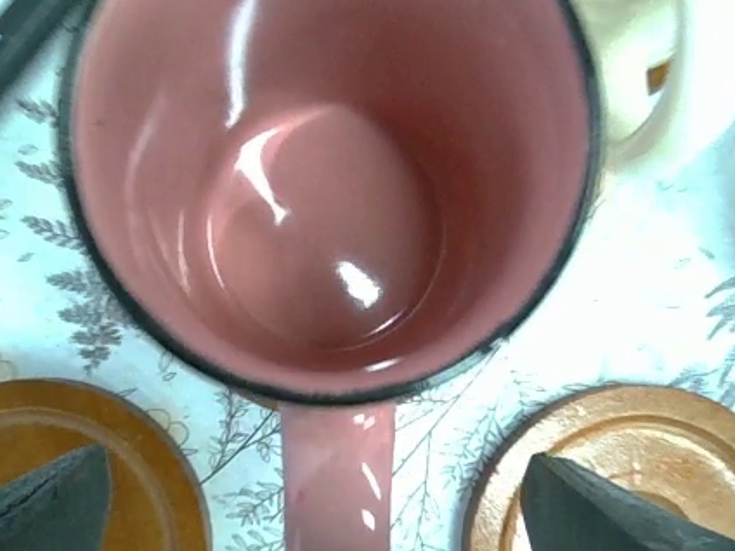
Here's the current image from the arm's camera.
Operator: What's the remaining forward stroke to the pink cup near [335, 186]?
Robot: About 4.3 inches along the axis.
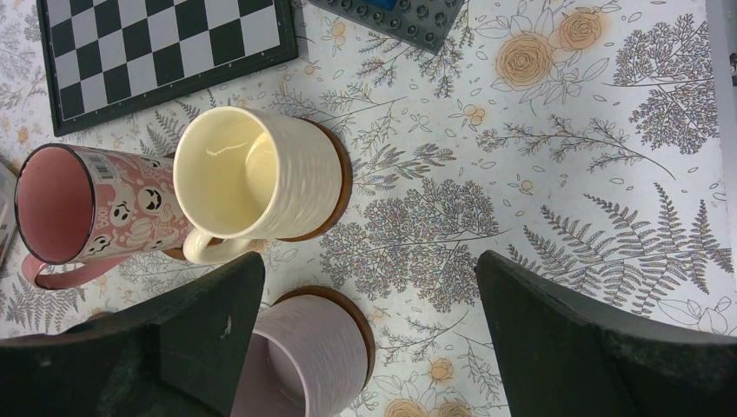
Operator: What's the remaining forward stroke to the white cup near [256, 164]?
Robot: About 6.4 inches along the axis.
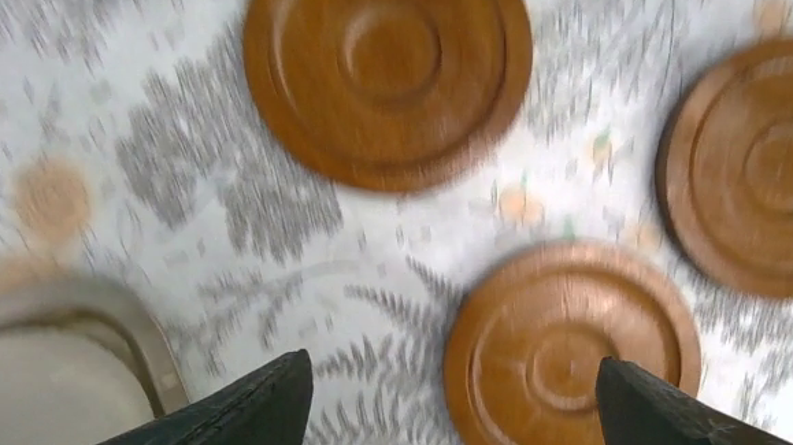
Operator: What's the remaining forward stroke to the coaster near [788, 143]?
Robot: About 4.9 inches along the axis.
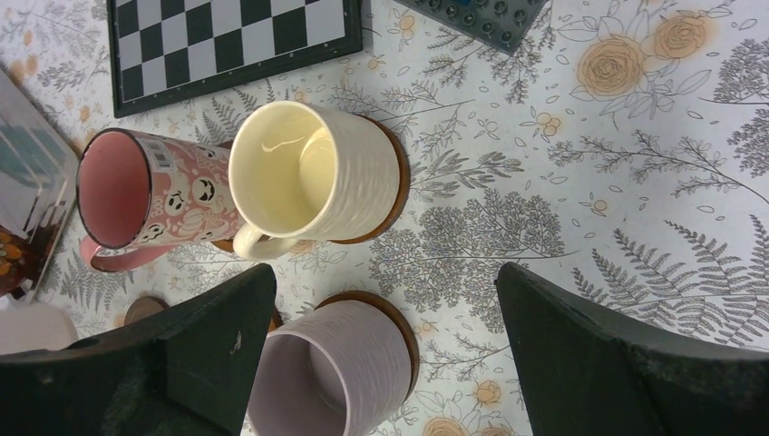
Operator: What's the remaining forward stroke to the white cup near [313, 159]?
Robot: About 6.6 inches along the axis.
